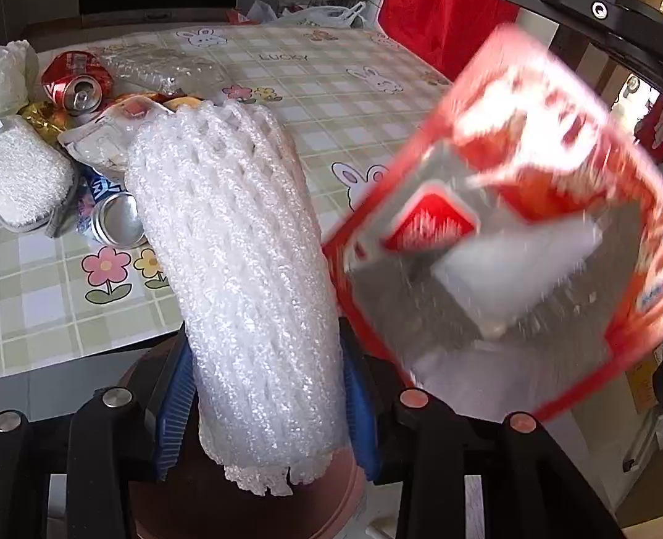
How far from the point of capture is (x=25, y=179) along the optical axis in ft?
0.83

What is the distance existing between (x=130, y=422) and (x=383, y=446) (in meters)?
0.05

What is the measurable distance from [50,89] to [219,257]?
41.0 cm

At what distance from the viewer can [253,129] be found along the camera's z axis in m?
0.11

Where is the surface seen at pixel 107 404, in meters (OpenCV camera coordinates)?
(-0.047, 0.031, 0.069)

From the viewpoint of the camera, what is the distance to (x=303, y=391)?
0.10 m

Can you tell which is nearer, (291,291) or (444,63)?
(291,291)

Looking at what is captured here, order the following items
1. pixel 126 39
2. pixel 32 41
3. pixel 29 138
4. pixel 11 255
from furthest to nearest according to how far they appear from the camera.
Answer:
1. pixel 32 41
2. pixel 126 39
3. pixel 29 138
4. pixel 11 255

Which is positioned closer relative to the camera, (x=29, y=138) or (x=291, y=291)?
(x=291, y=291)

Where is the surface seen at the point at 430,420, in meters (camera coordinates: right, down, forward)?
(0.023, 0.033, 0.077)

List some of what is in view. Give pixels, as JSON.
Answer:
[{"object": "brown bin", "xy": [242, 516]}, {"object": "white foam net sleeve", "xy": [236, 263]}]

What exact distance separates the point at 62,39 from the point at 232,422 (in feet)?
7.01

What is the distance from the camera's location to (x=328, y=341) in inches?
4.02

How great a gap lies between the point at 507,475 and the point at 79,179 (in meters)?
0.38

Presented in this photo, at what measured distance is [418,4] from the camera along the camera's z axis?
904 mm

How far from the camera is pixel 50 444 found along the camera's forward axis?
59mm

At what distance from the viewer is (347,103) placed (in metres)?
0.52

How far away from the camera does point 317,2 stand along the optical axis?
4.575ft
